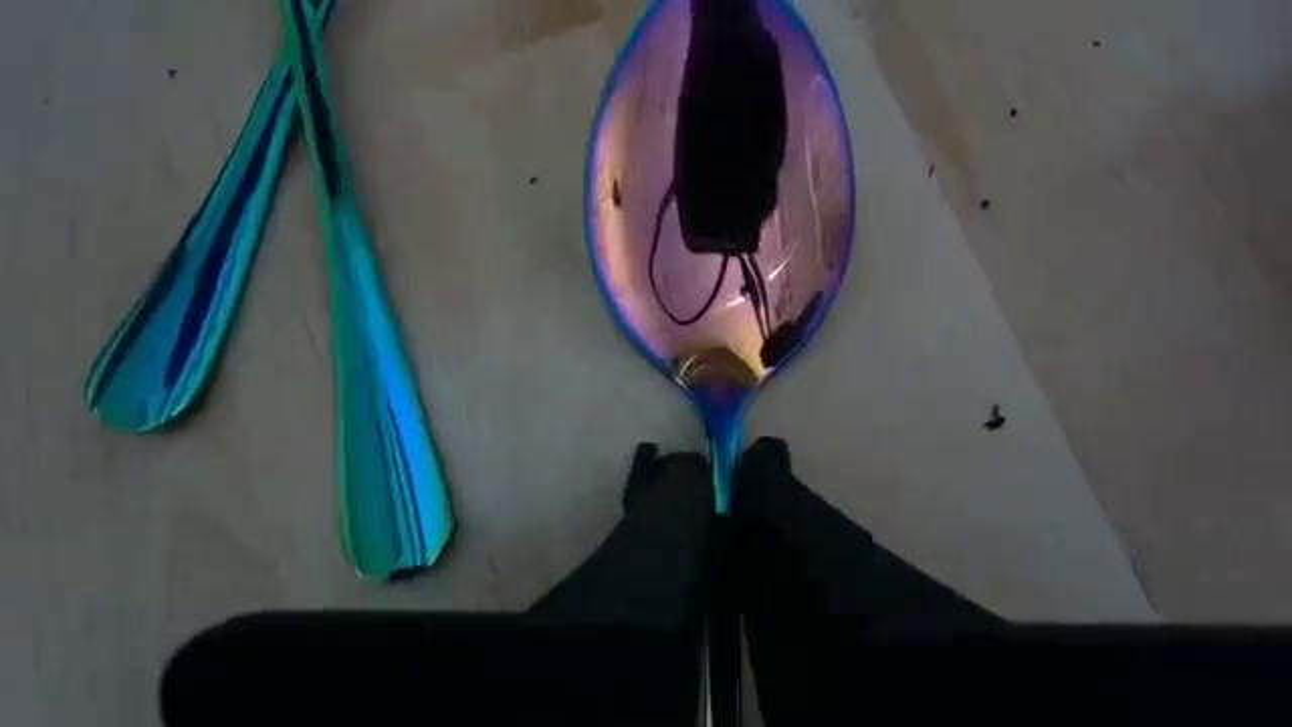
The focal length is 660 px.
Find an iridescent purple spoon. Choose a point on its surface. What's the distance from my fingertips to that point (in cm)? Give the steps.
Where the fingertips would meet: pixel (714, 478), depth ≈ 10.9 cm
Iridescent purple spoon: pixel (717, 184), depth ≈ 9.7 cm
Ahead = object depth − fingertip depth = 9.7 − 10.9 = -1.2 cm
Right of the fingertips ≈ -0.1 cm
Down from the fingertips ≈ -4.5 cm
Total distance = √(ahead² + right² + down²) = √((-1.2)² + (-0.1)² + (-4.5)²) = 4.7 cm
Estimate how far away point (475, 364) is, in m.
0.109
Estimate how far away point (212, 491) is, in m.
0.108
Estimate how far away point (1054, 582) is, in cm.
10.0
